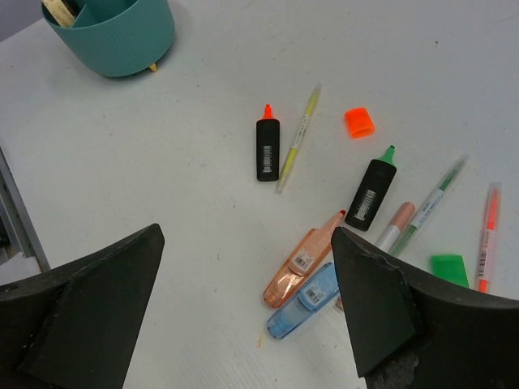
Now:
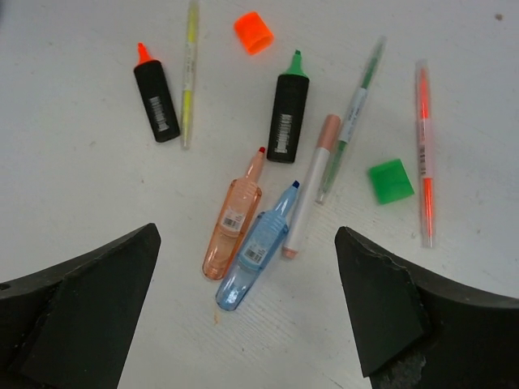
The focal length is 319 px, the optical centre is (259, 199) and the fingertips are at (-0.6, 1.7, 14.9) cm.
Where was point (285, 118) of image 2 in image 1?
[370, 193]
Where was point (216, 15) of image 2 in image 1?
[332, 102]
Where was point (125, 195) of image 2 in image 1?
[216, 213]
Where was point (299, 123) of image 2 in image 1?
[380, 201]
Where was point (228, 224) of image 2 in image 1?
[298, 263]
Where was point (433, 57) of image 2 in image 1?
[506, 183]
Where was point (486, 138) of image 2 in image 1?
out of view
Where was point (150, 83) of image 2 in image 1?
[267, 135]
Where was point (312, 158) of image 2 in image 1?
[384, 232]
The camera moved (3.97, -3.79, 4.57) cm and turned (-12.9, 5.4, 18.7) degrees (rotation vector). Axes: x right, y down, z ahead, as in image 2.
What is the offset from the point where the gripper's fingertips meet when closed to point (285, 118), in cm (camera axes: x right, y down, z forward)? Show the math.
Same point in image 1: (370, 193)
Lens distortion: small
Without the rotation = (370, 193) rotated by (12.9, -5.4, -18.7) degrees = (322, 90)
Disparity in x = 322 - 285 = 37 px
Pixels from centre = 322 - 259 = 63 px
Depth = (focal length · move right - pixels from centre · move ahead) / disparity = (319 · 3.97 - 63 · 4.57) / 37 = (1266.43 - 287.91) / 37 = 978.52 / 37 = 26.4 cm
Right of the camera = (x - centre x) · depth / focal length = (285 - 259) · 26.4 / 319 = 2.2 cm
Down from the camera = (y - centre y) · depth / focal length = (118 - 199) · 26.4 / 319 = -6.7 cm
Offset = (right, down, depth) - fingertips = (2.2, -6.7, 26.4) - (-0.6, 1.7, 14.9) = (2.8, -8.4, 11.5) cm
Would closing now pinch that exact spot? no
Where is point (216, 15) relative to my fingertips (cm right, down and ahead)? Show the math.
Same point in image 1: (332, 102)
Lens distortion: small
Without the rotation = (332, 102) rotated by (12.9, -5.4, -18.7) degrees = (257, 3)
Disparity in x = 257 - 216 = 41 px
Pixels from centre = 257 - 259 = -2 px
Depth = (focal length · move right - pixels from centre · move ahead) / disparity = (319 · 3.97 - (-2) · 4.57) / 41 = (1266.43 - (-9.14)) / 41 = 1275.57 / 41 = 31.1 cm
Right of the camera ≈ -4.3 cm
Down from the camera ≈ -18.1 cm
Offset = (right, down, depth) - fingertips = (-4.3, -18.1, 31.1) - (-0.6, 1.7, 14.9) = (-3.7, -19.8, 16.2) cm
Would closing now pinch that exact spot? no
